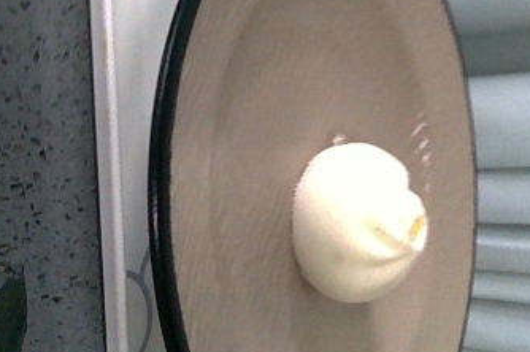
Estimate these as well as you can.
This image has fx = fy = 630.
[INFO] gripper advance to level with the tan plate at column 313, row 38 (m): 0.151
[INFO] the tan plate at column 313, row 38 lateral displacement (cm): right 2.6
